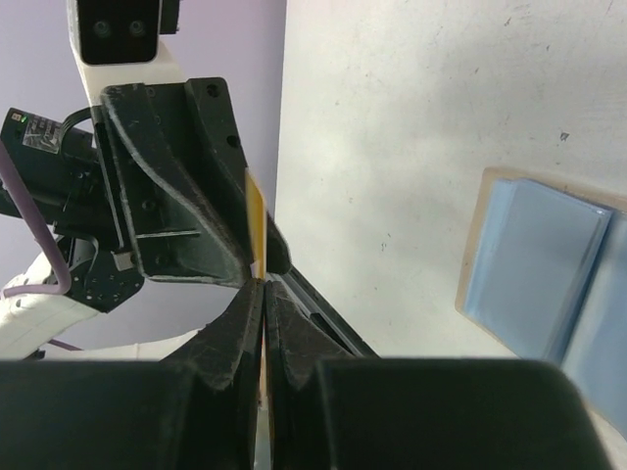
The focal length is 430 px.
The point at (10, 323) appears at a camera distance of 14 in.
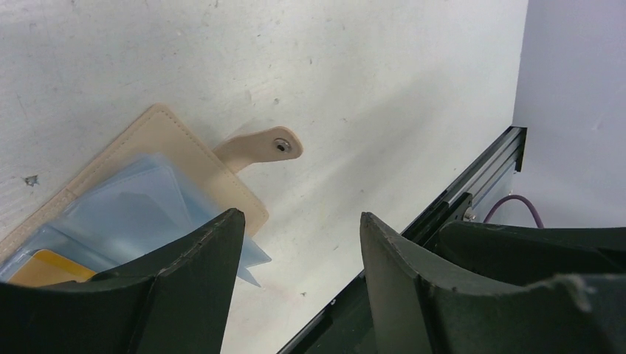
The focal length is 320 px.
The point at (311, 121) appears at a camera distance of 9 in.
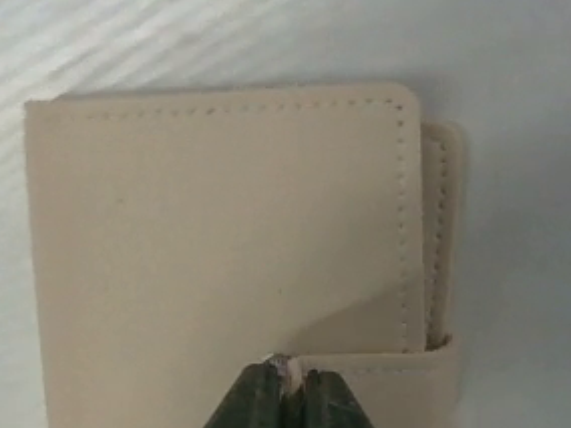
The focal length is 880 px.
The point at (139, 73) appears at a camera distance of 7 in.
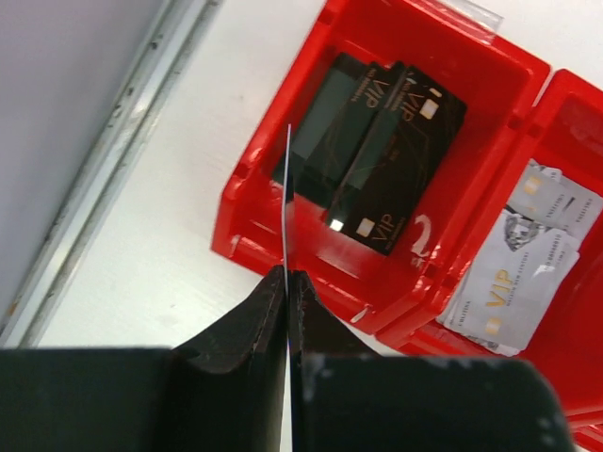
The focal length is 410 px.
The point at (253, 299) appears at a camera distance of 4 in.
